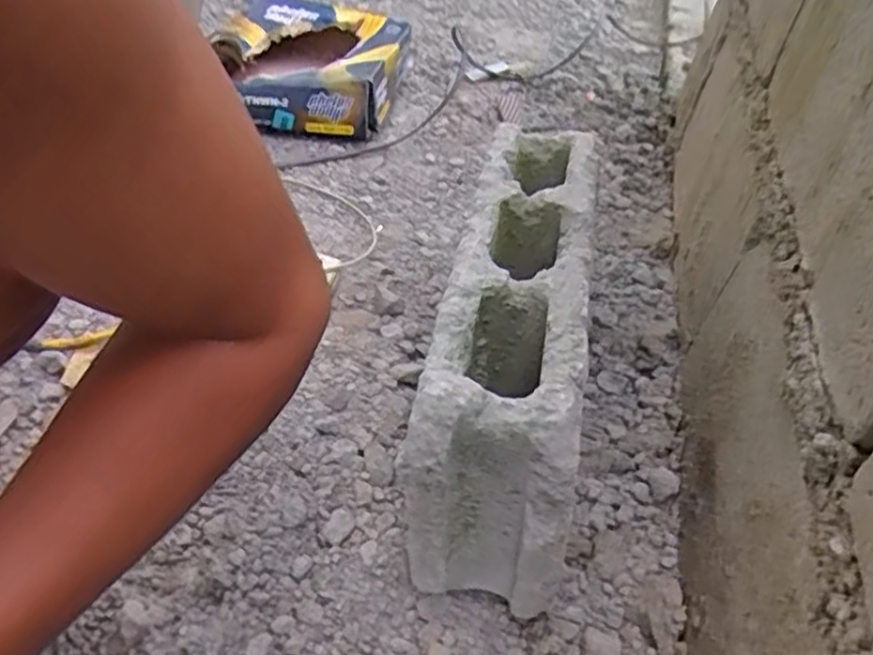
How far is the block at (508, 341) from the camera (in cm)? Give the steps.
Opposite edges: (529, 132), (473, 590)
Actual span ≈ 35.9 cm
Span in the image = √((529 − 473)² + (590 − 132)²) = 461 px
Focal length ≈ 730 px
Depth = focal length × actual span ÷ span in the image = 730 × 35.9 ÷ 461 = 56.8 cm
